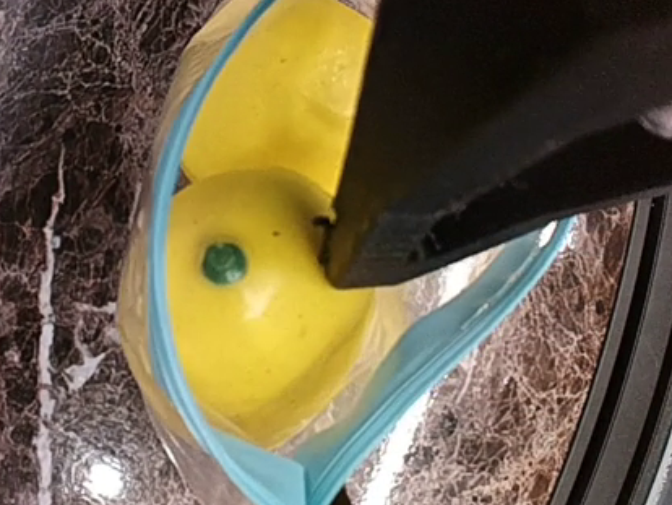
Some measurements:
How far is the surface at (249, 70) from the surface at (77, 388)?
a. 54.3 centimeters
b. 27.5 centimeters
c. 13.9 centimeters

c.

From the viewpoint of this shot, is the surface at (127, 83) under 9 centimeters away?
a. Yes
b. No

b.

Taking the surface at (0, 82) as the reference, how far behind it is the surface at (601, 257) in depth?
a. 3.6 centimeters
b. 1.2 centimeters
c. 6.2 centimeters
d. 2.1 centimeters

a.

How far away from the viewer does the surface at (283, 296) sit?
a. 17.7 centimeters
b. 29.2 centimeters
c. 10.7 centimeters

c.

Let me know whether the surface at (249, 70) is farther from the camera than 30 centimeters.
a. No
b. Yes

a.

